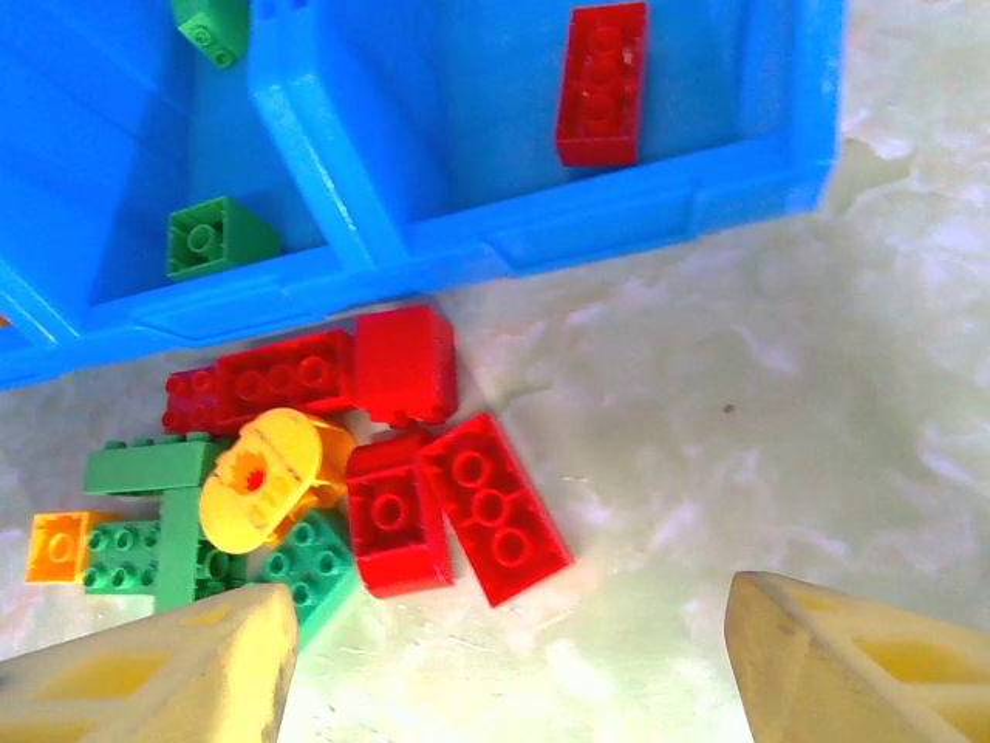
Trimming the picture from its left side, which would disappear sooner: the red brick at (604,82) or the small orange brick at (59,545)?
=> the small orange brick
In which direction, rightward or leftward from the camera, would a sideways sweep of the small orange brick at (59,545) bring it into contact with the red bricks at (495,508)?
=> rightward
